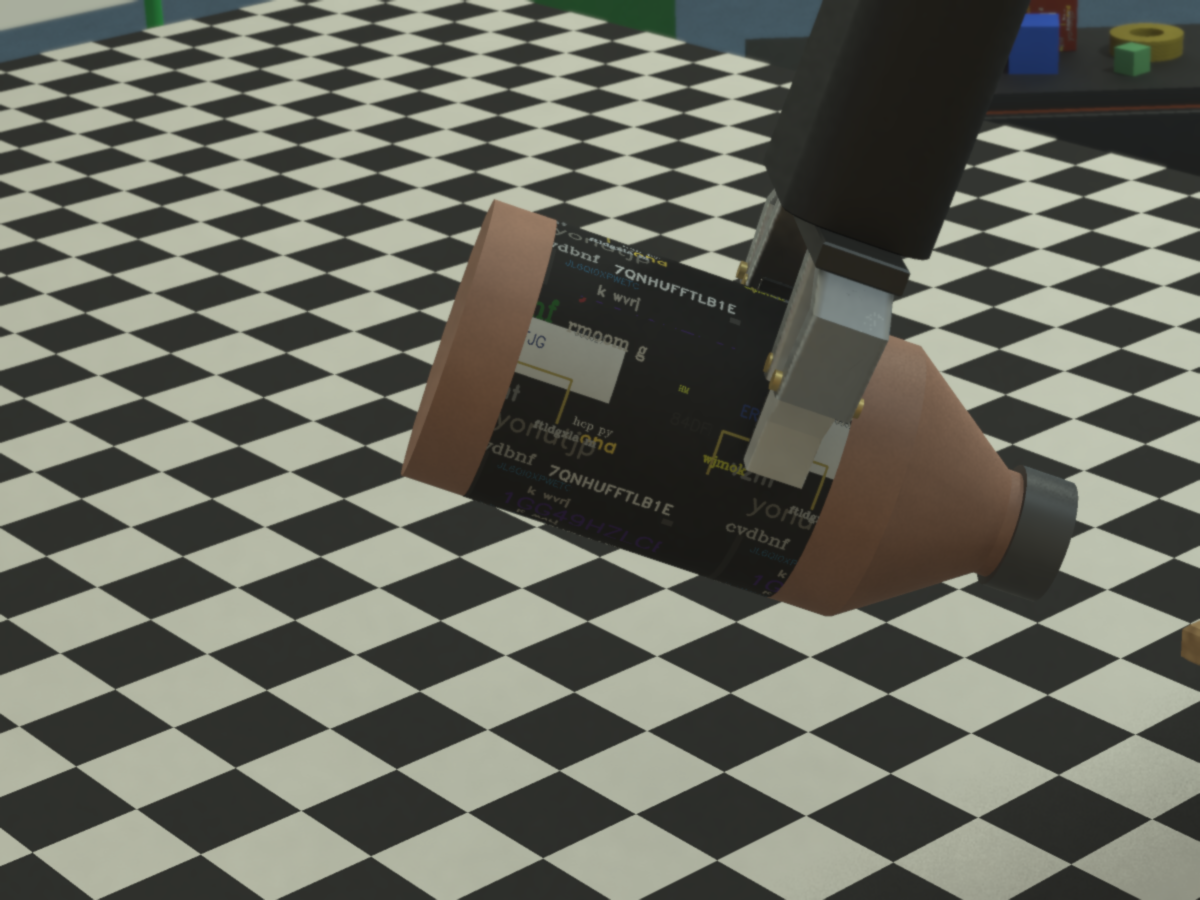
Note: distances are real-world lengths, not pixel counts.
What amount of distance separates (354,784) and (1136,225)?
0.51m

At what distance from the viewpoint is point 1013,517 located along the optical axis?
64.4 cm

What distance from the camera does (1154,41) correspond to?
253.9 centimetres

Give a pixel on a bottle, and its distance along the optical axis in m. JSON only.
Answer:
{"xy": [666, 417], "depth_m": 0.614}

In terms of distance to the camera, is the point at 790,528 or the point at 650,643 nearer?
the point at 790,528

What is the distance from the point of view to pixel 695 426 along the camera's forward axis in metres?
0.61

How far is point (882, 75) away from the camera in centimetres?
58.9

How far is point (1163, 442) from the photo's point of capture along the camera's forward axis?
0.92 m

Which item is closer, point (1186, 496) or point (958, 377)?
point (1186, 496)

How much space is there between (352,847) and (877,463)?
0.18m

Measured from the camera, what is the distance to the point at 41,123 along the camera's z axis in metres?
1.32

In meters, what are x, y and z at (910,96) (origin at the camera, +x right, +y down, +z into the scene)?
(0.066, -0.076, 0.590)

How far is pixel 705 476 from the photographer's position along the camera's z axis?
0.62 m

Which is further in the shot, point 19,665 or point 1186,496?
point 1186,496

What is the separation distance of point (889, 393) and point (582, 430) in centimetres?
7.1

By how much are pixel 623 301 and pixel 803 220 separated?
0.152ft

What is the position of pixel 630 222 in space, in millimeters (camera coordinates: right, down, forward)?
(13, -95, 1148)

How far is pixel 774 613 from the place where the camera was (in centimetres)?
81.3
